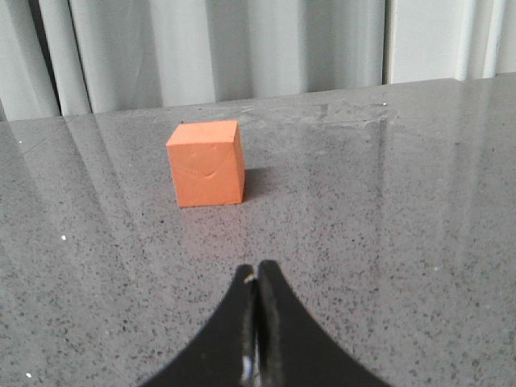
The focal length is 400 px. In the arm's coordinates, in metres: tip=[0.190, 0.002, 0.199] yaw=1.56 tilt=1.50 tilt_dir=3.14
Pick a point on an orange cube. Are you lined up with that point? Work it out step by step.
Orange cube: pixel (205, 149)
Where the gripper would land if it went straight down: below the picture
Error right in the picture ≈ -0.053 m
Error up in the picture ≈ 0.233 m
Picture right, in the arm's axes = (cos(yaw), sin(yaw)) = (cos(1.56), sin(1.56)) = (0.011, 1.000)
Picture up, in the arm's axes = (-sin(yaw), cos(yaw)) = (-1.000, 0.011)
Move = error right × picture right + error up × picture up = -0.053 × (0.011, 1.000) + 0.233 × (-1.000, 0.011) = (-0.234, -0.050) m
New position = tip + move = (0.190, 0.002) + (-0.234, -0.050) = (-0.044, -0.048) m
Length of the move = √((-0.234)² + (-0.050)²) = 0.239 m
Lined up (within 0.02 m)? 0.239 ≥ 0.02, so no
